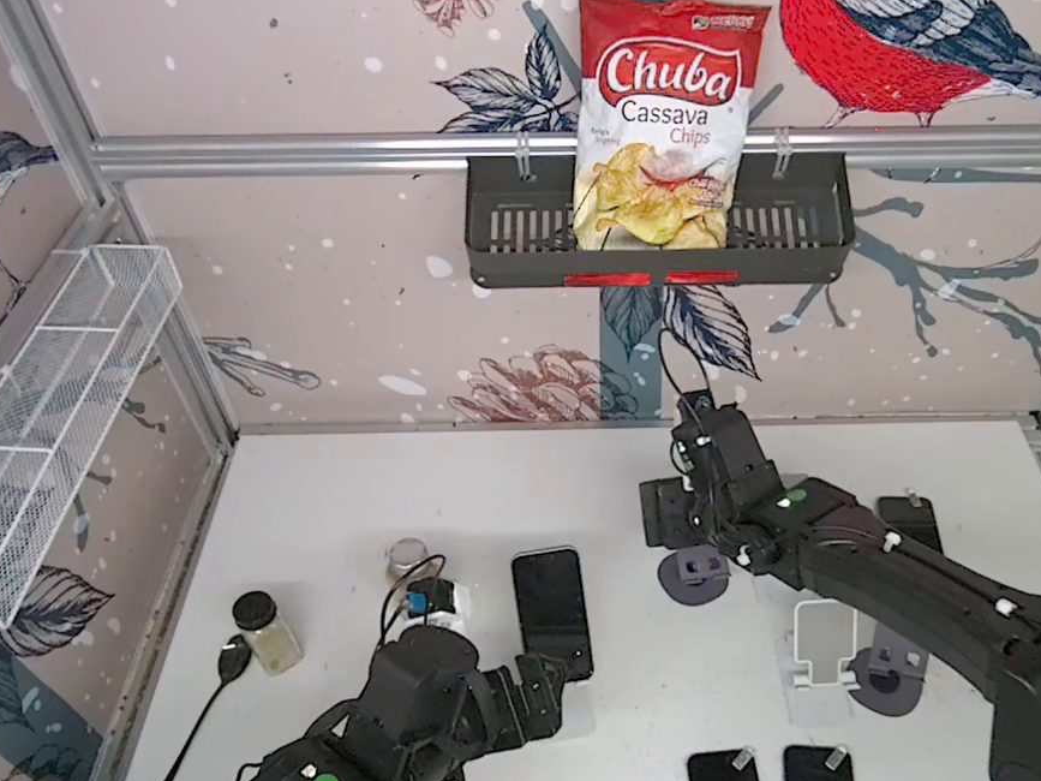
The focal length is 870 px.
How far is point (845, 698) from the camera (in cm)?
95.9
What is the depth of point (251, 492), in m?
1.184
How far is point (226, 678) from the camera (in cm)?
98.4
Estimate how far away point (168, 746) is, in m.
0.936
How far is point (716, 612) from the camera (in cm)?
104.4
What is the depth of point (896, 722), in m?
0.948
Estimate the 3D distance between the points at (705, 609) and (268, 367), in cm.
68.0
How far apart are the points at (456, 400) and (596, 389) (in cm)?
20.2
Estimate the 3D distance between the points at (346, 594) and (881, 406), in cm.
78.9
